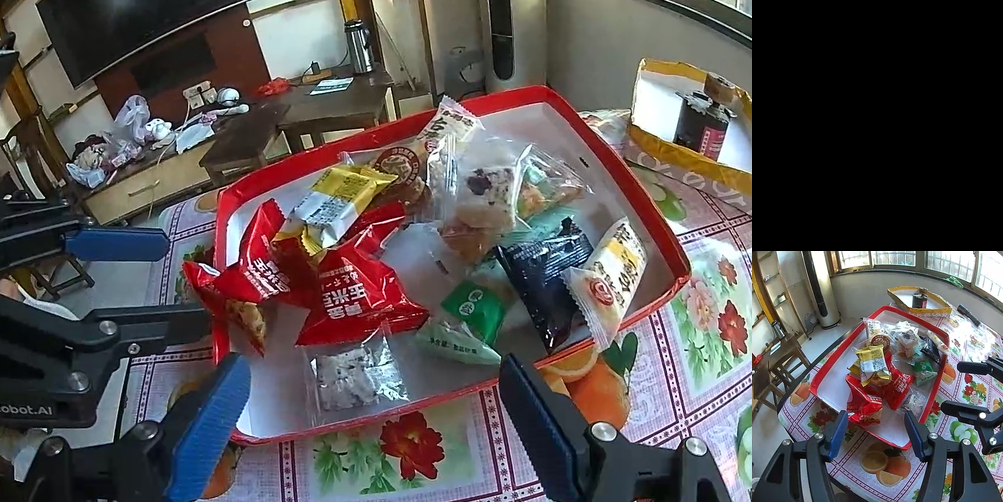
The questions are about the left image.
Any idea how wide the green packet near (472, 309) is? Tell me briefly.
It's about 2.3 cm across.
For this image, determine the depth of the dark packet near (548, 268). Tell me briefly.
Looks like 17.0 cm.
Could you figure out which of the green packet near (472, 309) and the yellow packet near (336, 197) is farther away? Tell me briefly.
The yellow packet, it's more distant.
